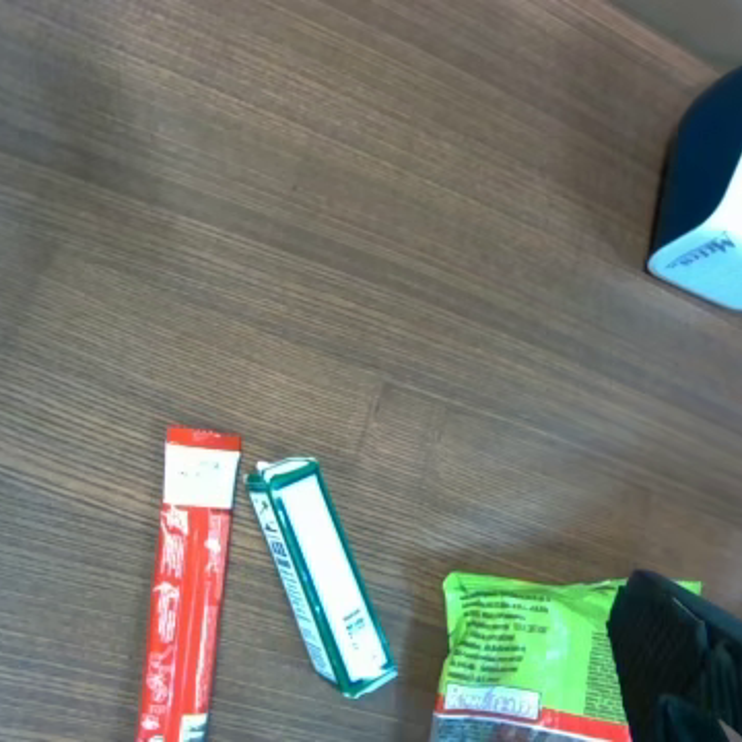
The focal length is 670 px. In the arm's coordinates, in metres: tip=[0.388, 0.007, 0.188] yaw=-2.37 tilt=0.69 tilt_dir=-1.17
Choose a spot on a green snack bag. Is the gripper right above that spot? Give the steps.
Green snack bag: pixel (526, 683)
Spot straight below the gripper: (145, 530)
Offset right in the image: about 0.173 m
Offset up in the image: about -0.069 m
Image right, in the arm's axes = (cos(yaw), sin(yaw)) = (cos(-2.37), sin(-2.37)) = (-0.717, -0.697)
Image up, in the arm's axes = (-sin(yaw), cos(yaw)) = (0.697, -0.717)
Move = offset right * image right + offset up * image up = 0.173 * (-0.717, -0.697) + (-0.069) * (0.697, -0.717) = (-0.172, -0.071) m
Target = tip + move = (0.388, 0.007) + (-0.172, -0.071) = (0.216, -0.064) m
Distance to move = sqrt((-0.172)^2 + (-0.071)^2) = 0.186 m
Lined up (within 0.02 m)? 0.186 >= 0.02, so no
